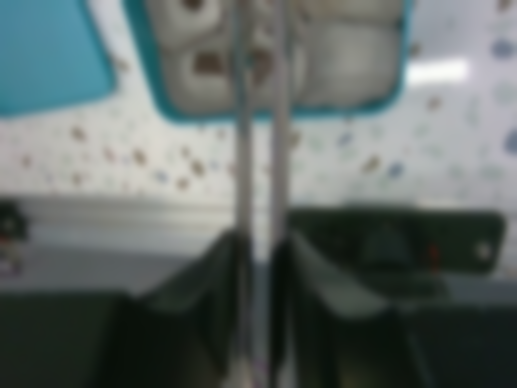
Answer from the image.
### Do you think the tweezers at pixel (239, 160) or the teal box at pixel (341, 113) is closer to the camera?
The tweezers

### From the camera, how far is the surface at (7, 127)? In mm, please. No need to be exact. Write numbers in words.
Three hundred ninety-nine millimetres

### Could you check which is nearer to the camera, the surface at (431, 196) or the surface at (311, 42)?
The surface at (311, 42)

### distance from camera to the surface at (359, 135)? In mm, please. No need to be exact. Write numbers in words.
Two hundred eighty-three millimetres

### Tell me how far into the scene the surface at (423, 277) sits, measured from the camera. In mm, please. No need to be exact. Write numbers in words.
Two hundred thirteen millimetres

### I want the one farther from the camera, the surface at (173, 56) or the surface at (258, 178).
The surface at (258, 178)

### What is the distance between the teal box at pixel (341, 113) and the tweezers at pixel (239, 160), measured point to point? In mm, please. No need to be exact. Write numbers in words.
One hundred twenty millimetres

